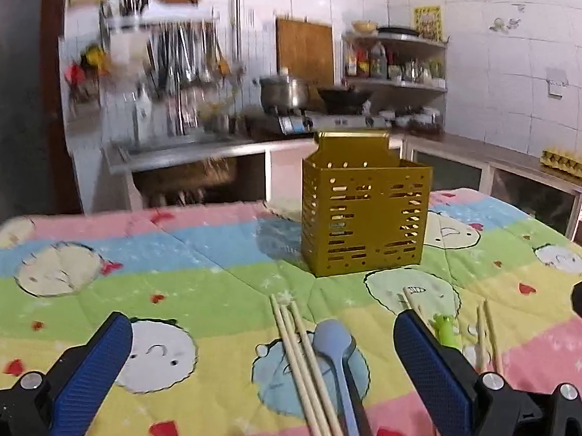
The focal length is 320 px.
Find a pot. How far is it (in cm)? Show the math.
Location: (285, 94)
Endpoints: (260, 94), (309, 92)
Apparent size = √((309 - 260)² + (94 - 92)²) = 49 px
True size ≈ 23.6 cm
Distance = focal length × true size / apparent size = 320 × 23.6 / 49 = 154.1 cm
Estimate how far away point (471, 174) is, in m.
1.33
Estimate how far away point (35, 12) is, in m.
1.00
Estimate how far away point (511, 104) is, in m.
1.41
